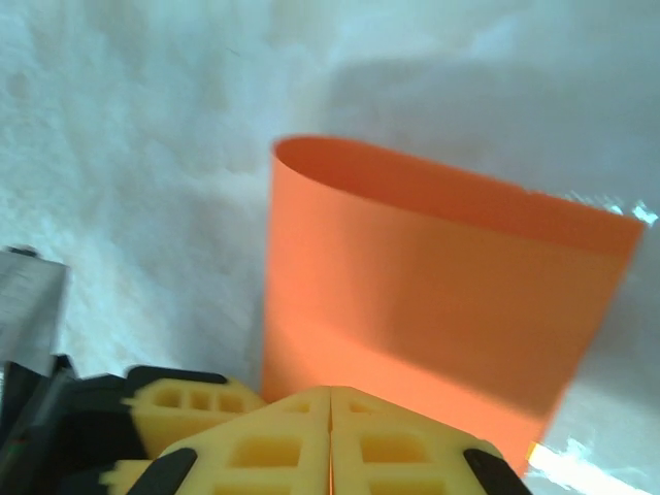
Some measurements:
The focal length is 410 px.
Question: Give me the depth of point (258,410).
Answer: Estimated at 3.0 inches.

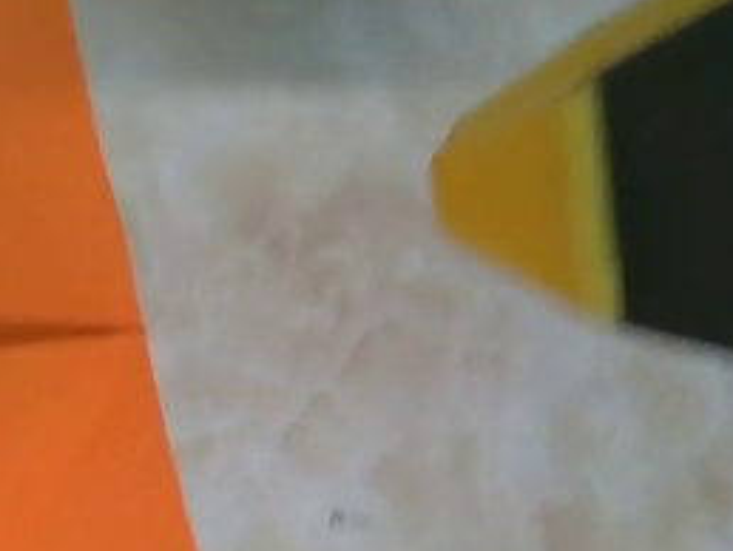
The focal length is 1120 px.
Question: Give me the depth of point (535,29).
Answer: Estimated at 14.5 inches.

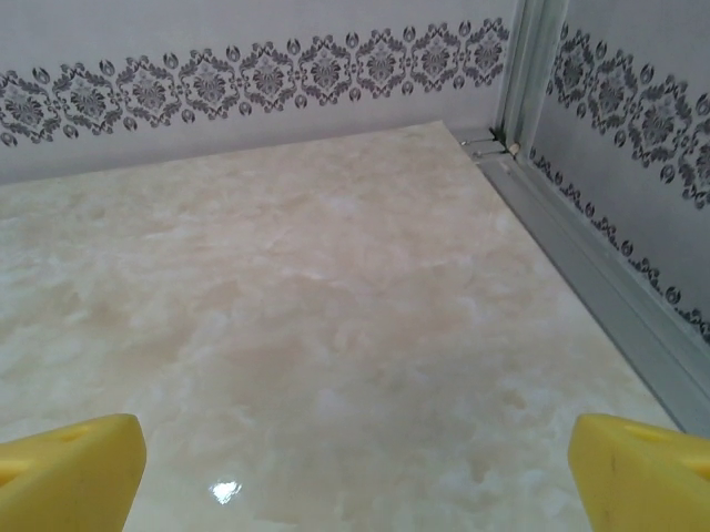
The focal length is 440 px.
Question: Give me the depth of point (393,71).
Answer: Estimated at 16.8 inches.

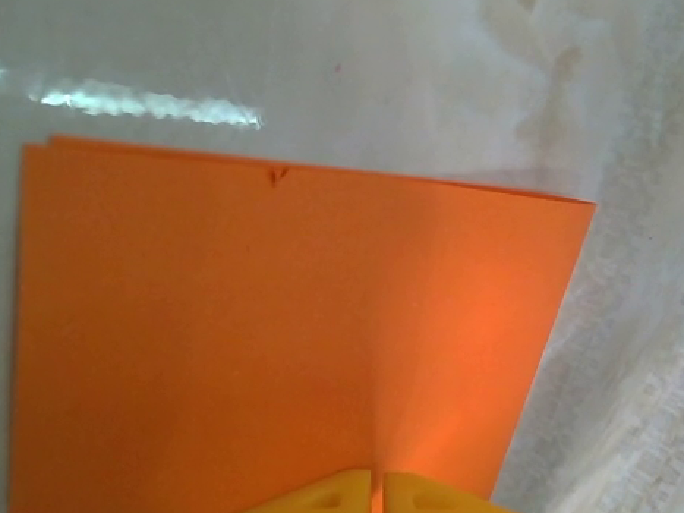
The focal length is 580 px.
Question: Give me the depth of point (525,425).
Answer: Estimated at 5.3 inches.

